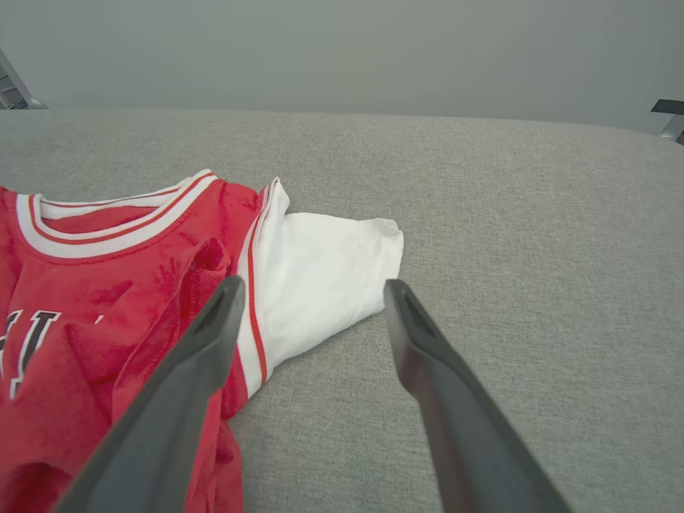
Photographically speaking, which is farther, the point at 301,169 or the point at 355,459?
the point at 301,169

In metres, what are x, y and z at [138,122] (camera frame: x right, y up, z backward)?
(-0.227, 0.151, -0.364)

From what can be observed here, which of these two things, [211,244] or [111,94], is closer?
[211,244]

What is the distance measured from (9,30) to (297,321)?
80.5 centimetres

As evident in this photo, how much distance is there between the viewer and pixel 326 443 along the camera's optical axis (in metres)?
0.175

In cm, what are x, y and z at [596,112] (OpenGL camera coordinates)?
(37.9, 21.7, -55.5)

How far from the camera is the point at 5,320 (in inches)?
7.34

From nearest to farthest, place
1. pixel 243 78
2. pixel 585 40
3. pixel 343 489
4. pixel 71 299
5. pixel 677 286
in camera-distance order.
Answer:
pixel 343 489 → pixel 71 299 → pixel 677 286 → pixel 585 40 → pixel 243 78

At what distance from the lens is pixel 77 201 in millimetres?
272

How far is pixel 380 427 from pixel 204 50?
0.604 m

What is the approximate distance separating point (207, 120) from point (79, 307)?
0.249 m

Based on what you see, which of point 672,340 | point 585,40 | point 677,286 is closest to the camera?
point 672,340

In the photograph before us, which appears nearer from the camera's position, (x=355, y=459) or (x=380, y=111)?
(x=355, y=459)

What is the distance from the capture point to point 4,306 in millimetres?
194

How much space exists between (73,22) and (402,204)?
2.150 feet

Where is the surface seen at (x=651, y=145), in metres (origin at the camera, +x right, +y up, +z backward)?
(0.297, 0.107, -0.359)

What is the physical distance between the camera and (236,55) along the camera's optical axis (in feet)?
1.768

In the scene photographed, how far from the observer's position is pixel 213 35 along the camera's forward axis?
0.518 m

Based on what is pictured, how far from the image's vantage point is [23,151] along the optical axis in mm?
323

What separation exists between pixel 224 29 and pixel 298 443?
577mm

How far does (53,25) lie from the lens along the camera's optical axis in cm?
52.3

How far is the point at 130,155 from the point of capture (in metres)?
0.315

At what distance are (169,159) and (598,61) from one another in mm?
570
